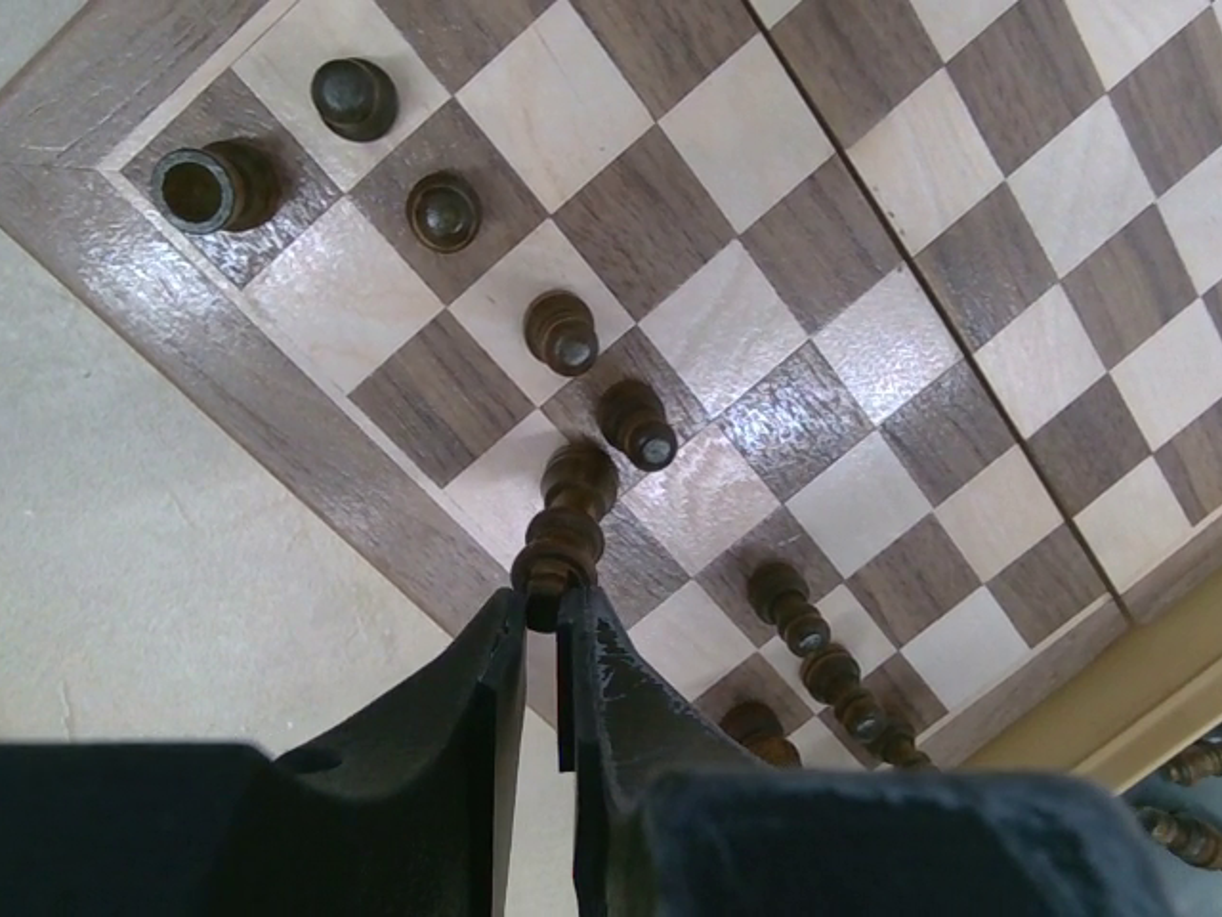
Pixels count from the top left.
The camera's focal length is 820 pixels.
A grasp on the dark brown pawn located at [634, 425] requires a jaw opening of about 1.5 cm.
